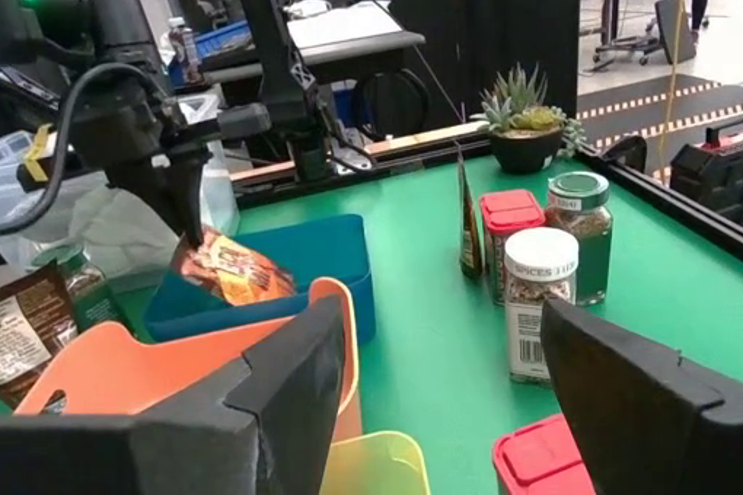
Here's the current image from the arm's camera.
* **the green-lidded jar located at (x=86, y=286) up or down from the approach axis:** down
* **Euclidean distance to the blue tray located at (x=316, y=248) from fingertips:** 38.4 cm
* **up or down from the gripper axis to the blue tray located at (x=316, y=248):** down
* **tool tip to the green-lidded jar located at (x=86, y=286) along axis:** 26.4 cm
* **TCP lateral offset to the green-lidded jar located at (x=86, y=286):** 28.1 cm left
